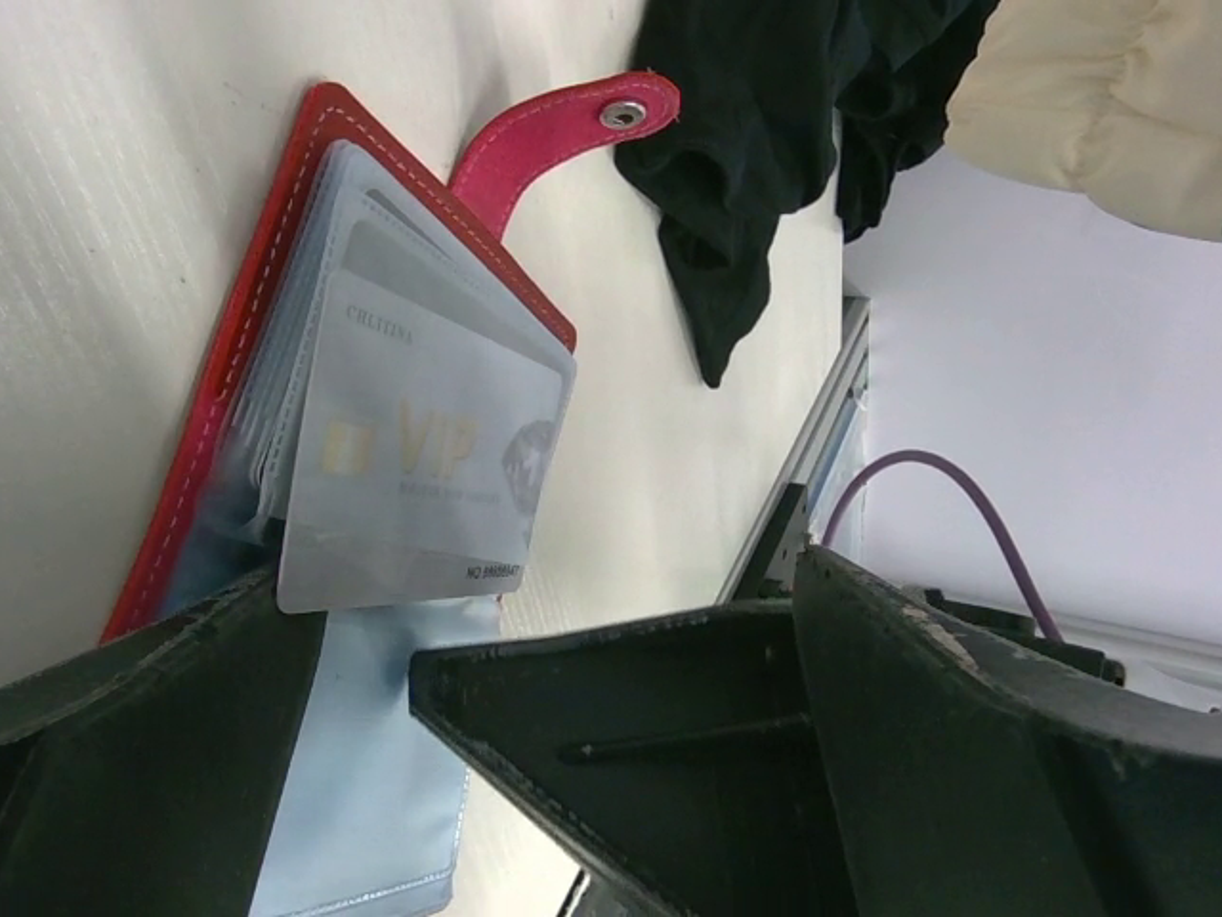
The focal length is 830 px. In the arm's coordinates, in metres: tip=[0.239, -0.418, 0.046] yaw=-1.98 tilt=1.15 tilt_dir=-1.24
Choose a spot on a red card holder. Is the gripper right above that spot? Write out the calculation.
Red card holder: pixel (600, 113)
Where the gripper would land: (431, 540)
Error right in the image ~ 0.051 m
Error up in the image ~ 0.085 m
Image right, in the arm's axes = (cos(yaw), sin(yaw)) = (cos(-1.98), sin(-1.98)) = (-0.398, -0.917)
Image up, in the arm's axes = (-sin(yaw), cos(yaw)) = (0.917, -0.398)
Move = error right * image right + error up * image up = 0.051 * (-0.398, -0.917) + 0.085 * (0.917, -0.398) = (0.058, -0.081) m
New position = tip + move = (0.239, -0.418) + (0.058, -0.081) = (0.297, -0.499) m
Length of the move = sqrt(0.058**2 + (-0.081)**2) = 0.100 m
Lined up (within 0.02 m)? 0.100 >= 0.02, so no
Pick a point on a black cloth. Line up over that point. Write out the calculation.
Black cloth: pixel (770, 62)
Where the gripper would land: (431, 540)
Error right in the image ~ 0.165 m
Error up in the image ~ 0.119 m
Image right, in the arm's axes = (cos(yaw), sin(yaw)) = (cos(-1.98), sin(-1.98)) = (-0.398, -0.917)
Image up, in the arm's axes = (-sin(yaw), cos(yaw)) = (0.917, -0.398)
Move = error right * image right + error up * image up = 0.165 * (-0.398, -0.917) + 0.119 * (0.917, -0.398) = (0.043, -0.199) m
New position = tip + move = (0.239, -0.418) + (0.043, -0.199) = (0.282, -0.617) m
Length of the move = sqrt(0.043**2 + (-0.199)**2) = 0.204 m
Already lined up (within 0.02 m)? 0.204 >= 0.02, so no
